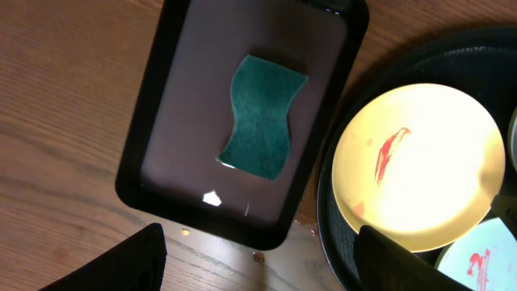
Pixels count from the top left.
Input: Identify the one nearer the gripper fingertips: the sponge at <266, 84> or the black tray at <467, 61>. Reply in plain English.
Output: The sponge is the nearer one.
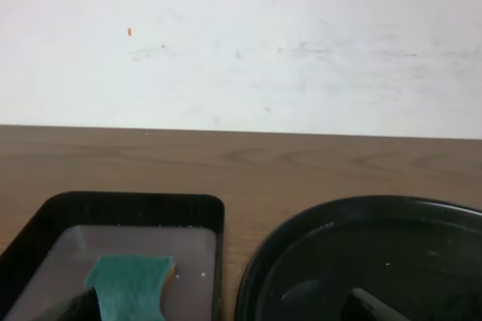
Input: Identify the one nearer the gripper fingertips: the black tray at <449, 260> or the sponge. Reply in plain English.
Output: The sponge is the nearer one.
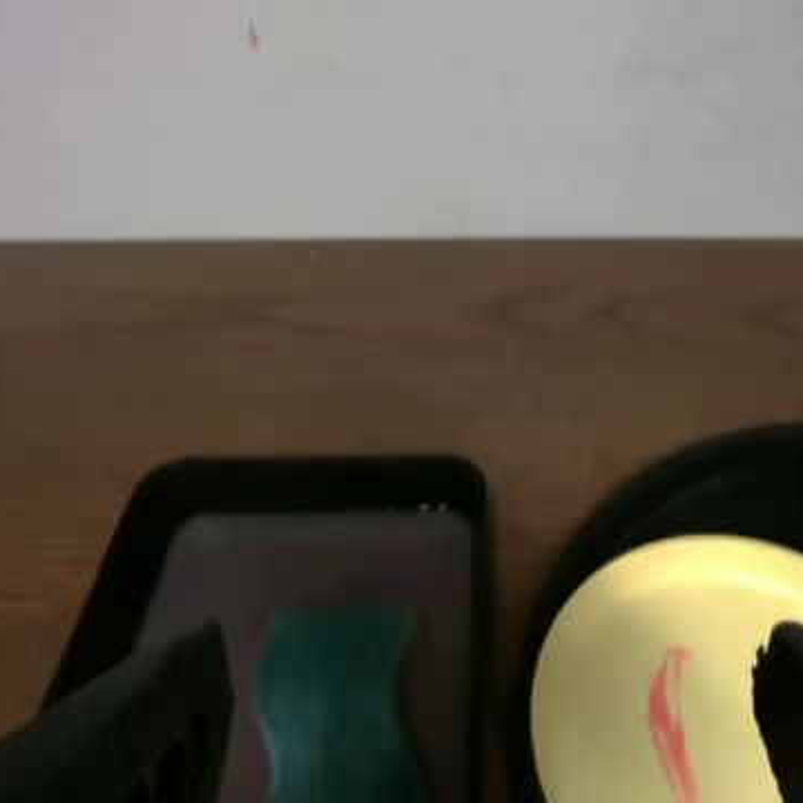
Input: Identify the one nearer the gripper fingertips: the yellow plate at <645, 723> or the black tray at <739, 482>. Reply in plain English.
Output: The yellow plate is the nearer one.
